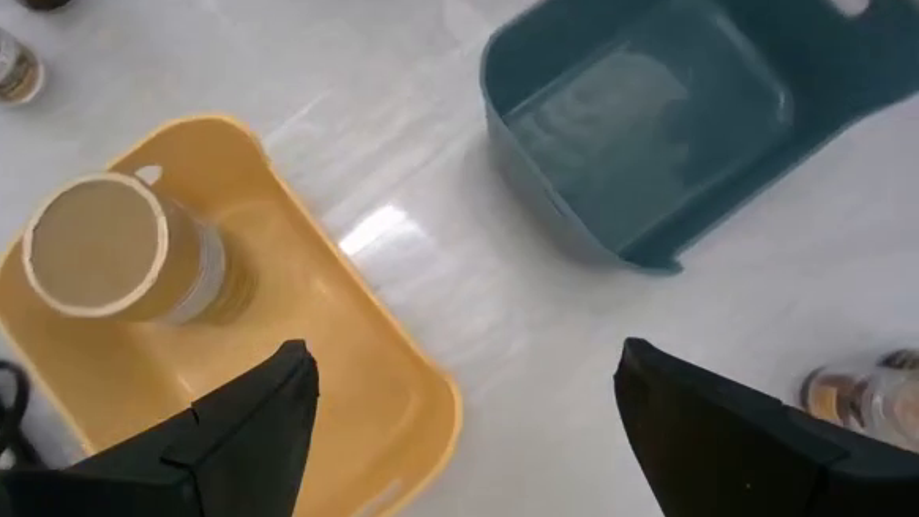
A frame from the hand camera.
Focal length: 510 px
The distance from the gripper fingertips to the tan-topped spice jar seen at (x=98, y=250) is what?
0.17 meters
